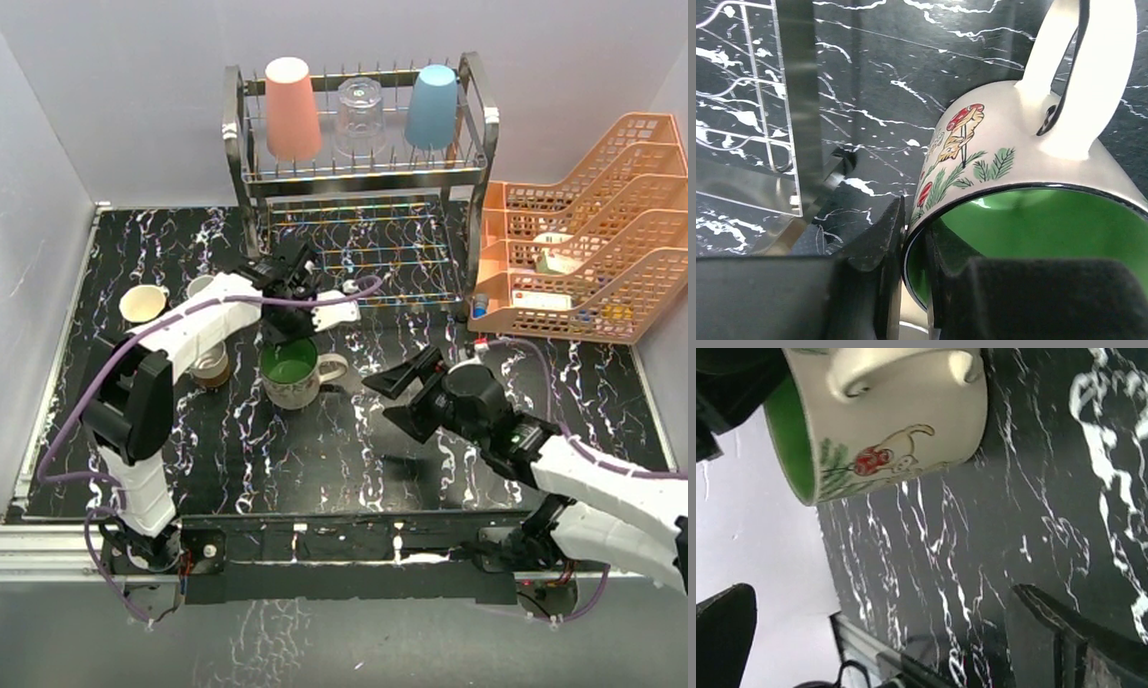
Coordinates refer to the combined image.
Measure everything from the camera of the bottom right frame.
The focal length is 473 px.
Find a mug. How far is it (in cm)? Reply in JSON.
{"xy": [895, 391], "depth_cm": 25.0}
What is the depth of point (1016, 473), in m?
0.27
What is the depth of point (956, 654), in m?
0.41
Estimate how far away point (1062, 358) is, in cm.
22.1
